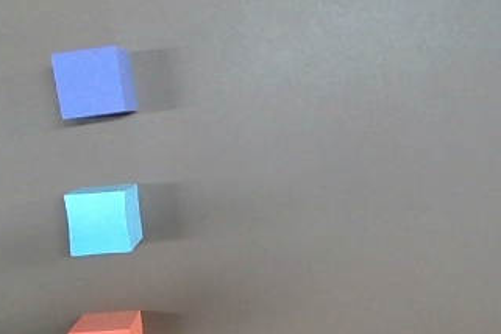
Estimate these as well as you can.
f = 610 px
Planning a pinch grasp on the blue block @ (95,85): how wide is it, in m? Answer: 0.070 m
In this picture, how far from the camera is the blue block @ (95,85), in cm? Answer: 56.0 cm
